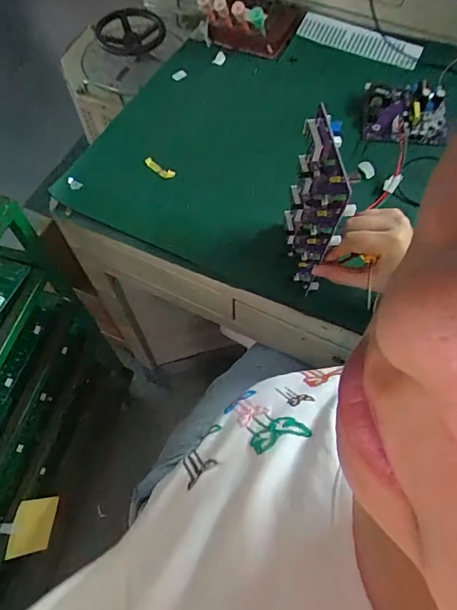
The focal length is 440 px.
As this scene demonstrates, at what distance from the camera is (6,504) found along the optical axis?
795 mm

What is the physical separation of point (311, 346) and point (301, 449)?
1.115 feet

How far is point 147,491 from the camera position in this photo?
1.869 feet

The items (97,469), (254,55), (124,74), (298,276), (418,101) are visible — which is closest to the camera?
(298,276)

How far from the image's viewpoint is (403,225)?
0.42 meters

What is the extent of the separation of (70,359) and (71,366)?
0.072 ft

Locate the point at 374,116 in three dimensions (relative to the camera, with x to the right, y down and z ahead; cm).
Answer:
(22.0, -28.3, 65.5)

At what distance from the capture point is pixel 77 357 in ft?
3.05

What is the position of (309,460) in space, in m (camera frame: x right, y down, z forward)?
(0.044, 0.086, 0.241)

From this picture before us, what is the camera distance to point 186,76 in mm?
691

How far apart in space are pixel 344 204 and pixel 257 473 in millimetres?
244

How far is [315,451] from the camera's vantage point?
0.807 feet

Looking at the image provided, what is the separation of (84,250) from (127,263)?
84 mm

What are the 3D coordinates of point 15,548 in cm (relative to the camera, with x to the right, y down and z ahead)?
(-38.0, 43.5, 77.8)

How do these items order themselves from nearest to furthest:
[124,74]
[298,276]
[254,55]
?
1. [298,276]
2. [254,55]
3. [124,74]

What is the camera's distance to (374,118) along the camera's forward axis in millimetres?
657

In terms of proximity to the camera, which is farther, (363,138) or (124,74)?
(124,74)

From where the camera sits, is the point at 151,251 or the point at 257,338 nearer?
the point at 151,251

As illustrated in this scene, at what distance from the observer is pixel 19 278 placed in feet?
2.16

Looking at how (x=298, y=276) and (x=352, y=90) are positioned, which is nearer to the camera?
(x=298, y=276)

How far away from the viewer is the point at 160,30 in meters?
0.90

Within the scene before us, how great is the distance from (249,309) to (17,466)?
566 mm

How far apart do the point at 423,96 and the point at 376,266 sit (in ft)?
1.21
